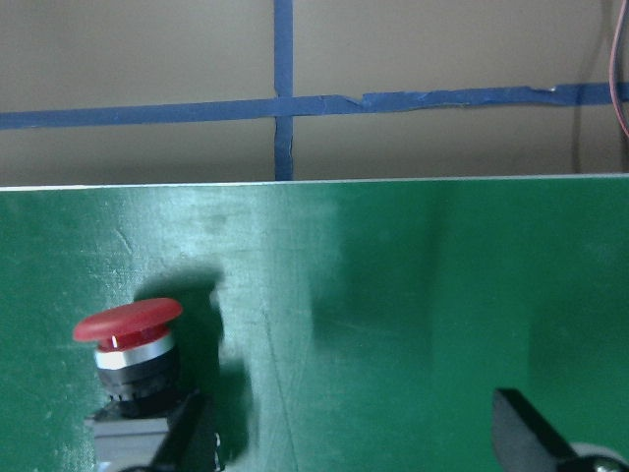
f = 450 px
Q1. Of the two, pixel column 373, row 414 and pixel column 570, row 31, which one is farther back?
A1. Pixel column 570, row 31

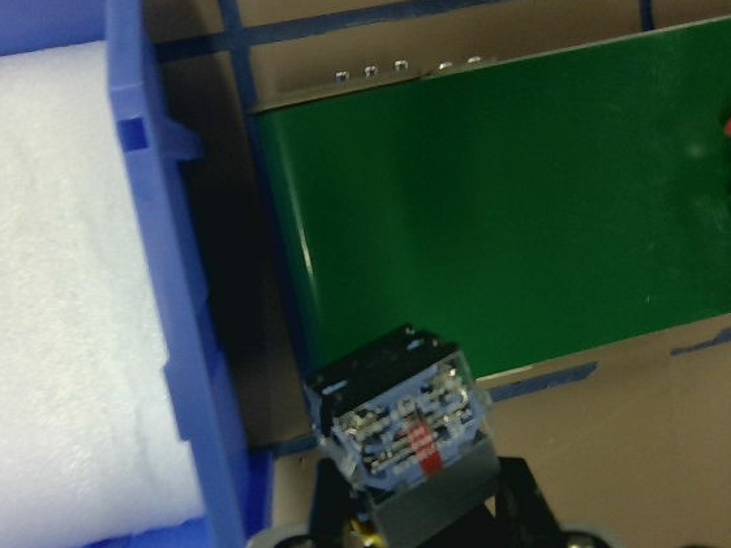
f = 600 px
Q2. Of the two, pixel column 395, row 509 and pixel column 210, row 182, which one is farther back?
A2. Pixel column 210, row 182

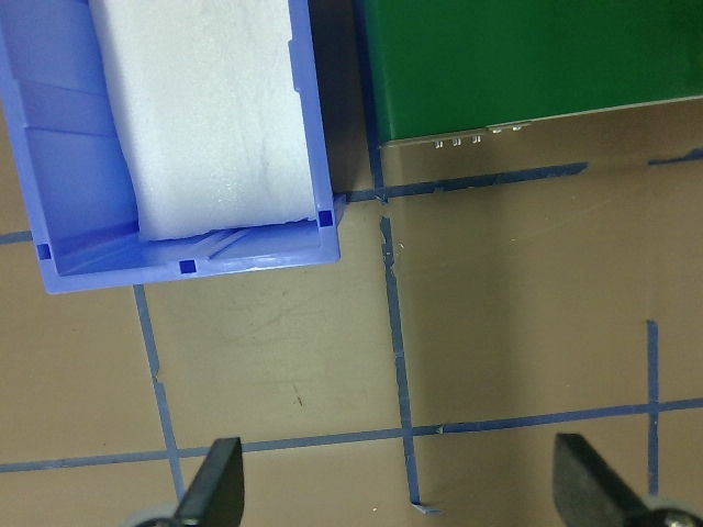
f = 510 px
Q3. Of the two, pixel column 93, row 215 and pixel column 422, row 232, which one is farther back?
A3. Pixel column 422, row 232

